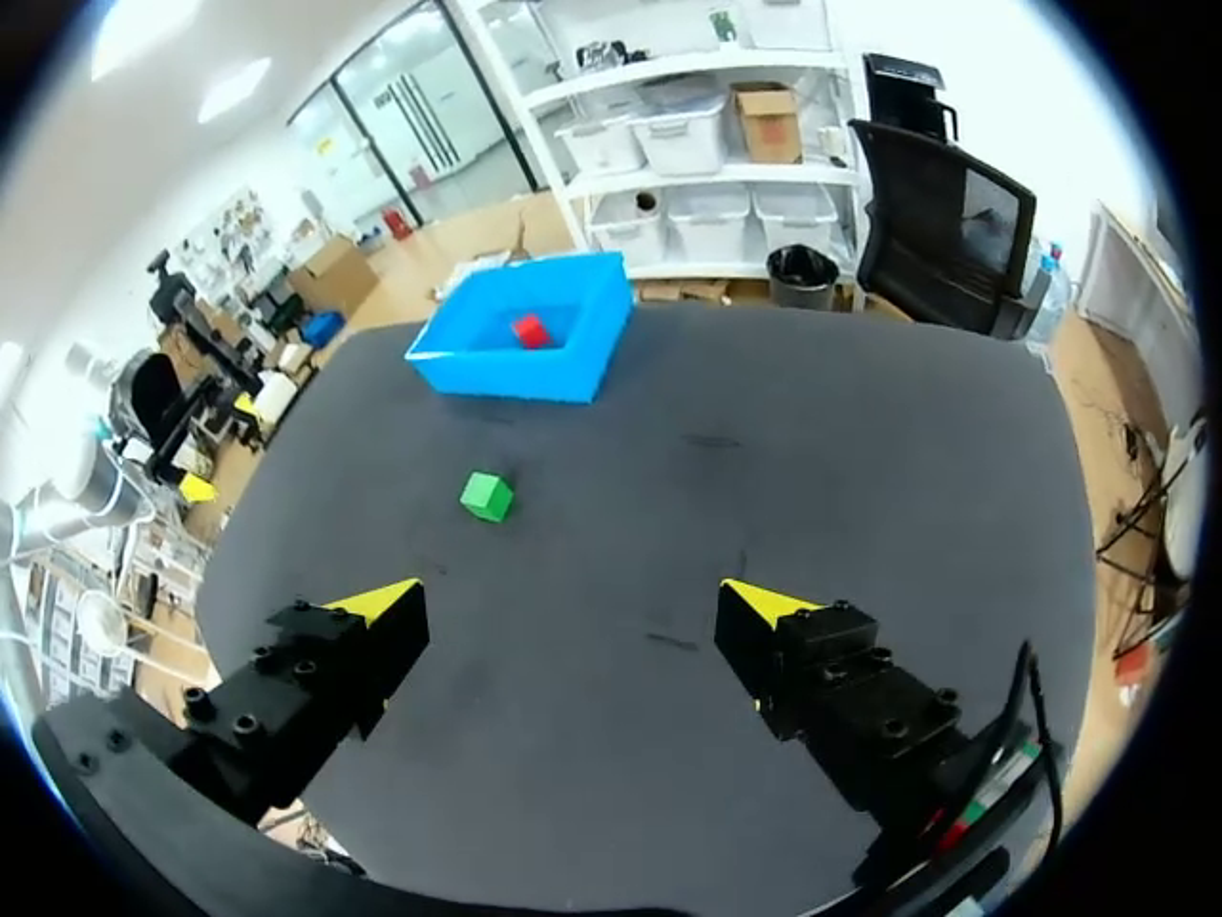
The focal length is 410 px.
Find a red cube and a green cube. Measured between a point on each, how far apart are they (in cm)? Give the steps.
Red cube: pixel (527, 329), depth ≈ 43.6 cm
Green cube: pixel (485, 495), depth ≈ 32.6 cm
Difference across the image ≈ 17.2 cm
Depth difference = 43.6 - 32.6 = 11.0 cm
Total distance = √(difference across the image² + depth difference²) = √(17.2² + 11.0²) = 20.4 cm
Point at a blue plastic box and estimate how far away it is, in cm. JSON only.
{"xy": [566, 285], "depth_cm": 46.3}
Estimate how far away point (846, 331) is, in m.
0.331
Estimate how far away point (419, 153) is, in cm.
283.3
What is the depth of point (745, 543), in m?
0.263
